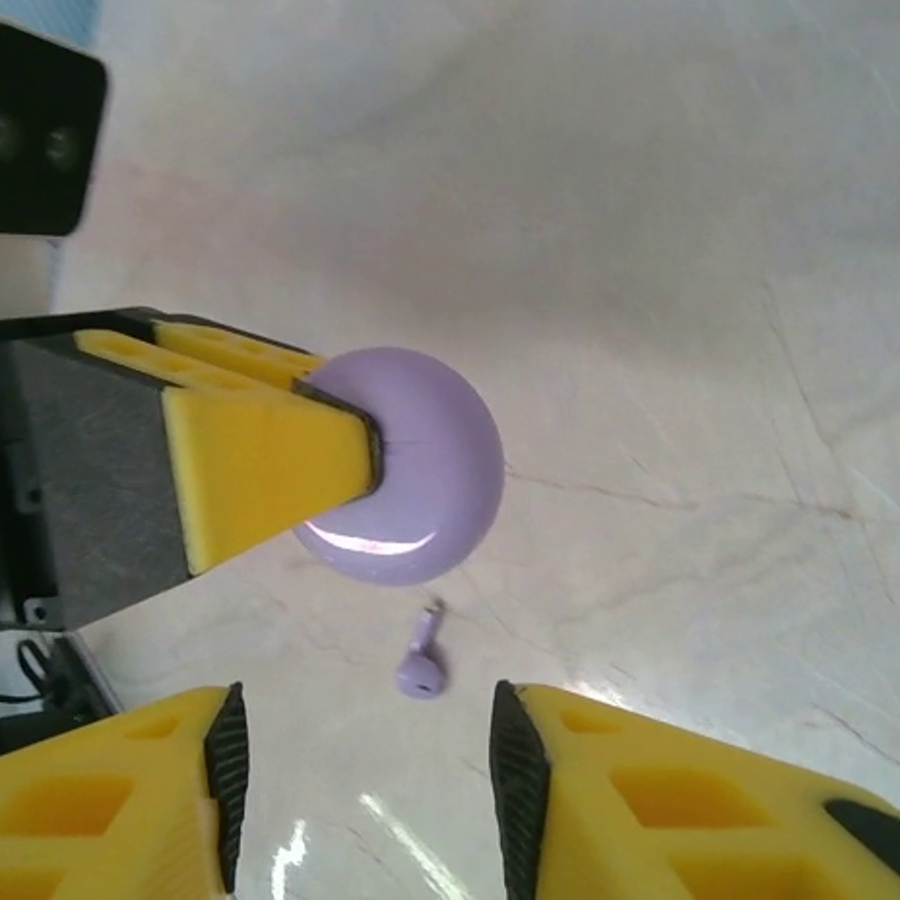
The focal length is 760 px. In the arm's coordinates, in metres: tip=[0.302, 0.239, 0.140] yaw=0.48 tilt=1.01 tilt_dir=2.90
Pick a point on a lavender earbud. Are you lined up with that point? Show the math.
Lavender earbud: at (423, 677)
Spot straight below the gripper: (803, 631)
Offset right in the image ≈ -0.123 m
Offset up in the image ≈ -0.025 m
Image right, in the arm's axes = (cos(yaw), sin(yaw)) = (cos(0.48), sin(0.48)) = (0.887, 0.462)
Image up, in the arm's axes = (-sin(yaw), cos(yaw)) = (-0.462, 0.887)
Move = offset right × image right + offset up × image up = -0.123 × (0.887, 0.462) + (-0.025) × (-0.462, 0.887) = (-0.098, -0.079) m
New position = tip + move = (0.302, 0.239) + (-0.098, -0.079) = (0.204, 0.160) m
Length of the move = √((-0.098)² + (-0.079)²) = 0.126 m
Lined up (within 0.02 m)? 0.126 ≥ 0.02, so no
